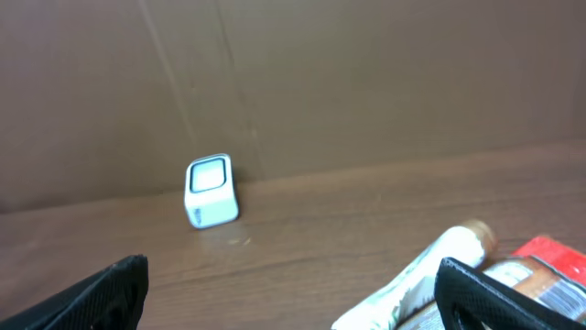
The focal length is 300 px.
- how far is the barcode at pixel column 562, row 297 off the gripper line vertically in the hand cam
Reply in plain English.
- The TCP, moving up or down in the tool frame to center on the barcode at pixel column 562, row 297, needs to go 15.3 centimeters down.
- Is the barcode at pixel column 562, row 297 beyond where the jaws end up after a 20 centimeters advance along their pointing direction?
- nope
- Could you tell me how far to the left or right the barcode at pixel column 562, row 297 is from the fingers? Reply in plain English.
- Measured sideways from the fingers, the position of the barcode at pixel column 562, row 297 is 25.0 centimeters right.
